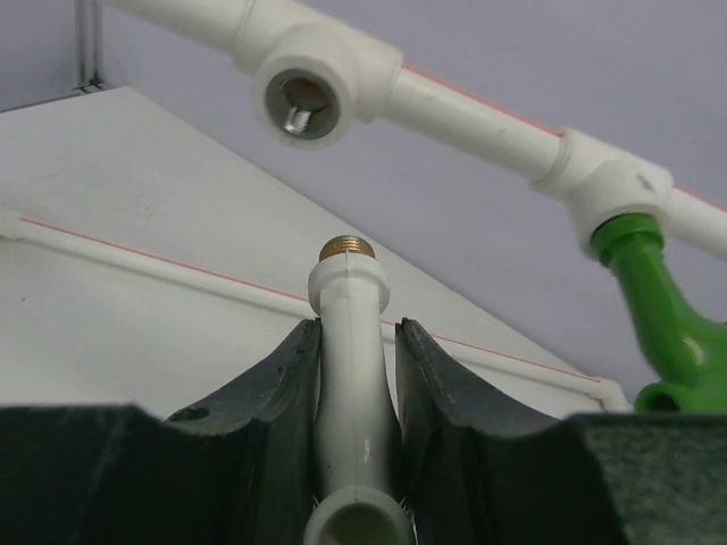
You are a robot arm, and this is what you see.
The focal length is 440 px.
estimated depth of the spot at pixel (x=478, y=303): 0.761 meters
real distance the spot at pixel (x=439, y=187) to the spot at pixel (x=181, y=235): 0.382 meters
measured depth of the spot at pixel (x=674, y=345): 0.159 meters
